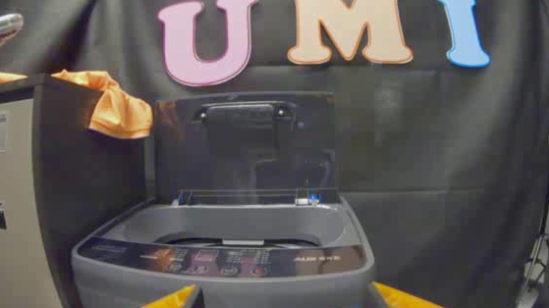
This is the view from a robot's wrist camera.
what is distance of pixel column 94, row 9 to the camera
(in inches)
around 33.6 inches

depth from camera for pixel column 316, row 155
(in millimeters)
around 577 millimeters

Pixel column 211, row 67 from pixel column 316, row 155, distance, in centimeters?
around 44.7 centimeters

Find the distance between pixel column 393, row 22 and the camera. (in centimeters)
around 74.4 centimeters

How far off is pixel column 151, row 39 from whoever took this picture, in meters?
around 0.860 meters

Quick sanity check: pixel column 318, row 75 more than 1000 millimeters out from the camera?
nope

